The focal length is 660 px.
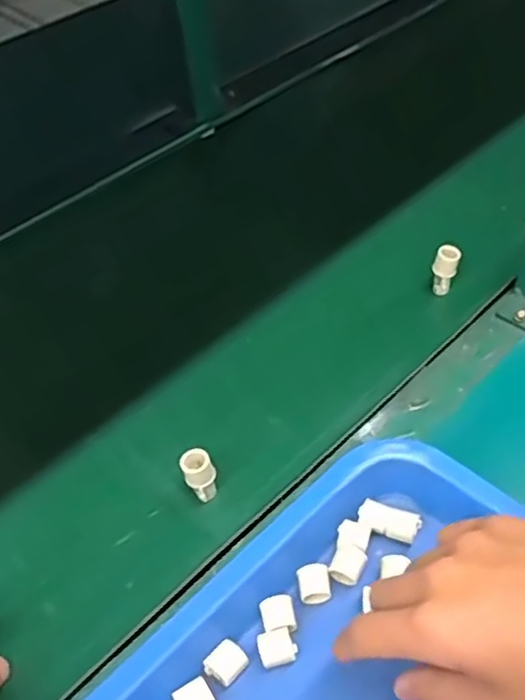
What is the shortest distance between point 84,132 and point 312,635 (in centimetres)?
104.2

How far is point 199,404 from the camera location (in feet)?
1.730

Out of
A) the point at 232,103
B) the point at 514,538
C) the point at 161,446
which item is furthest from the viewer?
the point at 232,103

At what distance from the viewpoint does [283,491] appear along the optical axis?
0.456 meters

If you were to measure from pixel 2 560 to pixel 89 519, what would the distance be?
0.058 metres

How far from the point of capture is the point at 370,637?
0.285 m

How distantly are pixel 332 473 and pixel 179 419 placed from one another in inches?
5.56

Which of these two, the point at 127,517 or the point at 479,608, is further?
the point at 127,517

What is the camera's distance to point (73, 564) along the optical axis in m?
0.440

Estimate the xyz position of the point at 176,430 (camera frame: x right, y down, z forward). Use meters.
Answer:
(-0.063, 0.063, 0.509)

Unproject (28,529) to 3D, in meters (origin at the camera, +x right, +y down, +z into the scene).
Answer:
(-0.156, 0.123, 0.456)

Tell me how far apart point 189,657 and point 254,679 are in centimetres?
4.0

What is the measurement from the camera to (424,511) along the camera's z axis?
421 millimetres

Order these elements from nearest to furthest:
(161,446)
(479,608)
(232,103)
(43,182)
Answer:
1. (479,608)
2. (161,446)
3. (232,103)
4. (43,182)

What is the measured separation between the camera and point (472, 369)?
516 mm

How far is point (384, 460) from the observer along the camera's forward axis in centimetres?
42.3

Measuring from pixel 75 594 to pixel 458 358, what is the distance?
0.332 meters

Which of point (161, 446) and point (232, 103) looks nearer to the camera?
point (161, 446)

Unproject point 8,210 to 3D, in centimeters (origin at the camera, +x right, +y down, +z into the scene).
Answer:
(-41.0, -21.9, 119.3)

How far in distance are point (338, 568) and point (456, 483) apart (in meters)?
0.093

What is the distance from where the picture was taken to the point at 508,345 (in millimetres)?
526

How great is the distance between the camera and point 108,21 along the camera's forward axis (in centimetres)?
120.0

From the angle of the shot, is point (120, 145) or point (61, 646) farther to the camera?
point (120, 145)
